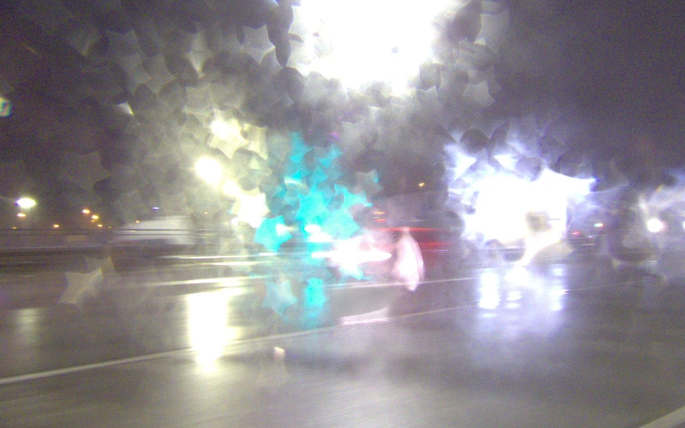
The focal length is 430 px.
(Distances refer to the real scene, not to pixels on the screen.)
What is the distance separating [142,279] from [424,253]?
782 cm

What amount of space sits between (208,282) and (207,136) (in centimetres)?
504

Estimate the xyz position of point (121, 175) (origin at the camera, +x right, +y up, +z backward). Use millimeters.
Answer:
(-6378, 1078, -11962)

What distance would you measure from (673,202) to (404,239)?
103 feet

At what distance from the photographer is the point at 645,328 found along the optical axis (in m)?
6.42

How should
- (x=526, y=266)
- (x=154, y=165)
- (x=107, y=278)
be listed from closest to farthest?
1. (x=107, y=278)
2. (x=154, y=165)
3. (x=526, y=266)

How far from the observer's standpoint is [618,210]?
53728mm

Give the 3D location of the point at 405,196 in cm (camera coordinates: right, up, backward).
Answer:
(565, 154, -3918)

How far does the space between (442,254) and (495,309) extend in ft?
19.0

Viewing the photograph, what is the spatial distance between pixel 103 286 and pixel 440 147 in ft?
50.8

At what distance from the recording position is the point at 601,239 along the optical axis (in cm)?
2675

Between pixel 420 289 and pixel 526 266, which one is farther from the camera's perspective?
pixel 526 266

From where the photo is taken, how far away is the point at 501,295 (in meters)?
9.15

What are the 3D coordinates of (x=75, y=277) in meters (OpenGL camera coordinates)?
(-6.32, -1.44, -9.68)

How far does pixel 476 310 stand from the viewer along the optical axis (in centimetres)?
741

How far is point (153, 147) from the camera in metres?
13.4

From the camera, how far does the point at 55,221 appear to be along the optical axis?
13.0 meters

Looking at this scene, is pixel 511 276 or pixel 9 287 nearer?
pixel 9 287

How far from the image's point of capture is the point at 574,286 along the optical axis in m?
10.7

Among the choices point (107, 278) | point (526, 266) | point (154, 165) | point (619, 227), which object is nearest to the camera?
point (107, 278)

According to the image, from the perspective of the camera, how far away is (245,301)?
7709 mm

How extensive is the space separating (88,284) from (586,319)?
33.2ft

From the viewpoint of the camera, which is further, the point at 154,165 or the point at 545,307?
the point at 154,165
